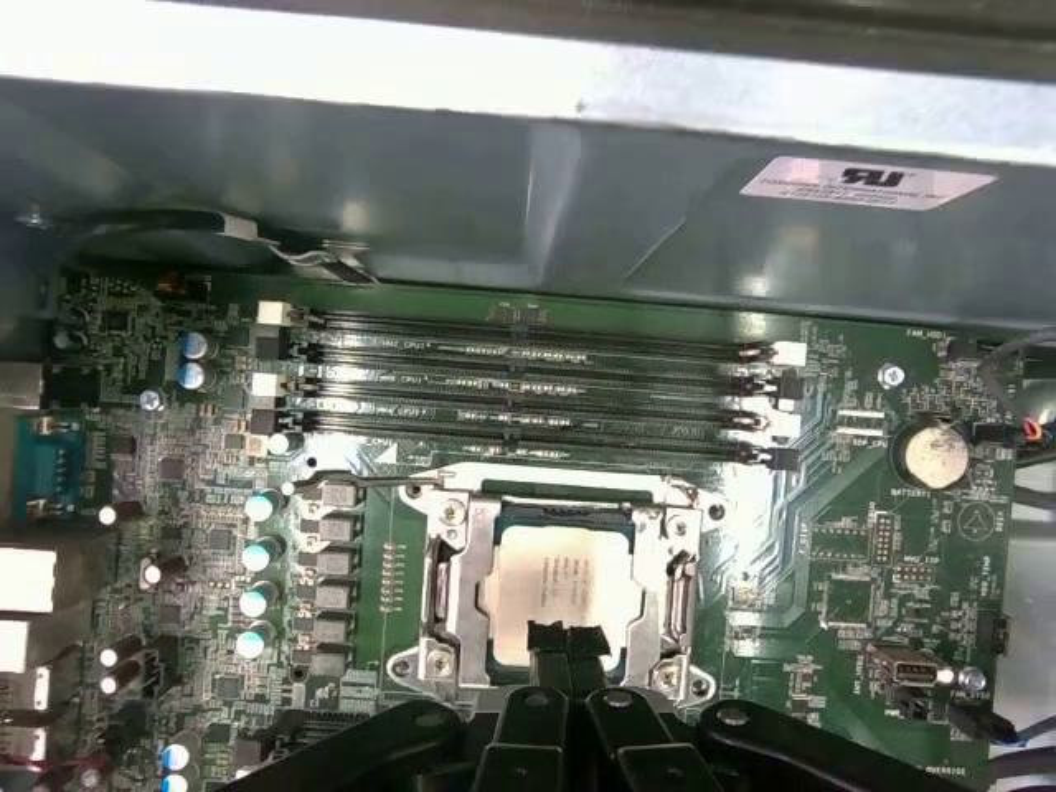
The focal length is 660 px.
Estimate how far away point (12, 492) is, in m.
0.190
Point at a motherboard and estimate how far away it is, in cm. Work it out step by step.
Location: (335, 487)
Edges: (14, 527), (1005, 554)
Apparent size = sqrt((1005 - 14)^2 + (554 - 527)^2) = 991 px
Real size ≈ 30.5 cm
Distance from the camera = focal length * real size / apparent size = 660 * 30.5 / 991 = 20.3 cm
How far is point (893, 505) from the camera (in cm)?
20.8
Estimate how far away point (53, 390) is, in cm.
18.2
